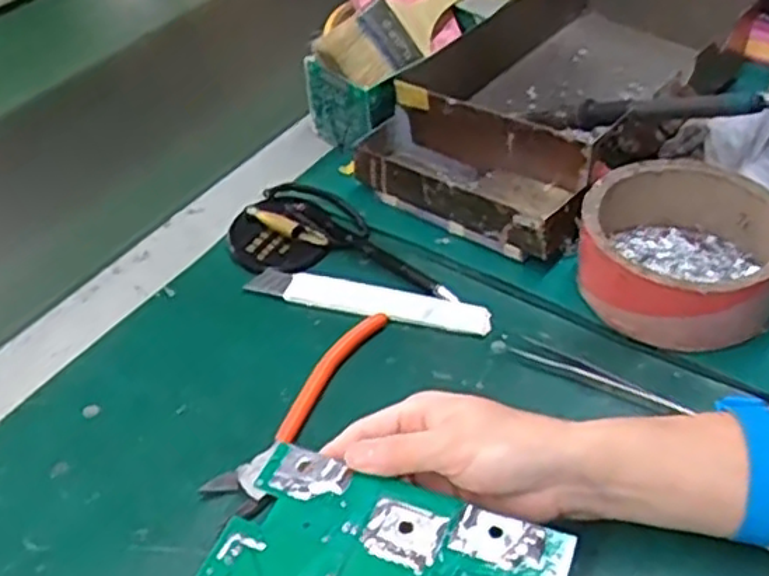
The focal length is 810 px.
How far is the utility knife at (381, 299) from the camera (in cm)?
50.3
